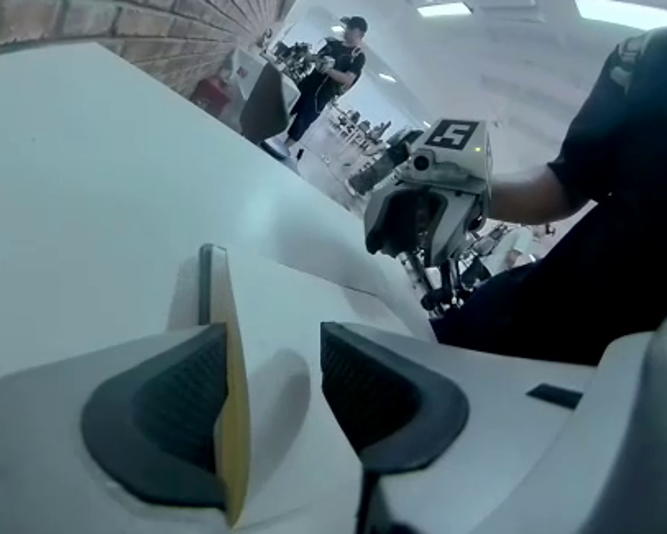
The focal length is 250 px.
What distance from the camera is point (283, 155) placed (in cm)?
126.8

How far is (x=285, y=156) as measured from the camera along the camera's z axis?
1.272m

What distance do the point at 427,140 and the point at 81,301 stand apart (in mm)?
351

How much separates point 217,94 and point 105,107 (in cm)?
121.2

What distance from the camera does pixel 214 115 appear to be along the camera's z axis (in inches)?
41.64

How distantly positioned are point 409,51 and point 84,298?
4.851 metres

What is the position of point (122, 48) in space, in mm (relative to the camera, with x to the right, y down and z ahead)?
(-329, -341, 202)

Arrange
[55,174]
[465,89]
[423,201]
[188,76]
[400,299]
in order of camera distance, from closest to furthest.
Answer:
1. [55,174]
2. [423,201]
3. [400,299]
4. [188,76]
5. [465,89]

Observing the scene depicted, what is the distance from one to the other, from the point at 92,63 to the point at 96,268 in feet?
0.843

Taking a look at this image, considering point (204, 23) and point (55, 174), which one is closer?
point (55, 174)

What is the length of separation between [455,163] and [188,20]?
2.212 ft

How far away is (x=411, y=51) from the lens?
3155 millimetres

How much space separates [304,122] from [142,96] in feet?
6.761

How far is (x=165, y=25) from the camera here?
0.267 metres

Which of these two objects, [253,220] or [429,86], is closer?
[253,220]

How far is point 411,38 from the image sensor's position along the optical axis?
2958mm

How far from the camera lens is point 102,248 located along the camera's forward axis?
9.7cm

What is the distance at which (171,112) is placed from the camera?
19.9 centimetres

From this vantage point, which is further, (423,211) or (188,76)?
(188,76)

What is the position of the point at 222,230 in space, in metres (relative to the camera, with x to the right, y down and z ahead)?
(-0.086, -0.026, 0.181)

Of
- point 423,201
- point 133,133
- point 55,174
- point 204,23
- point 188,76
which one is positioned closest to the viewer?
point 55,174

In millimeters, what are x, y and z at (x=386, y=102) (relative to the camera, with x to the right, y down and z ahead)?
(1139, -2952, 4035)

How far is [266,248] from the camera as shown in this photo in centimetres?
21.4
